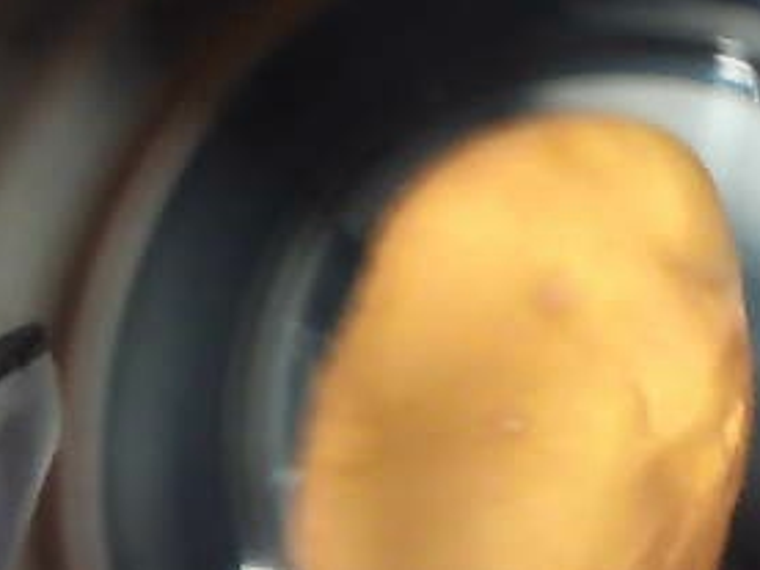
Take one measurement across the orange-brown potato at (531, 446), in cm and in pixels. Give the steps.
Real span ≈ 5.7 cm
Endpoints: (304, 418), (744, 473)
Span in pixels = √((744 − 304)² + (473 − 418)²) = 443 px
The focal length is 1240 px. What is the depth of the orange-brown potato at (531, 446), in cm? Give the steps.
Depth = focal length × real span / span in pixels = 1240 × 5.7 / 443 = 16.0 cm
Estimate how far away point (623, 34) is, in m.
0.24
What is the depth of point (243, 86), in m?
0.21
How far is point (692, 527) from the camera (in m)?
0.15
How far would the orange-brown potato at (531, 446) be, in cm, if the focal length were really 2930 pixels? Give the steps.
Depth = focal length × real span / span in pixels = 2930 × 5.7 / 443 = 37.7 cm
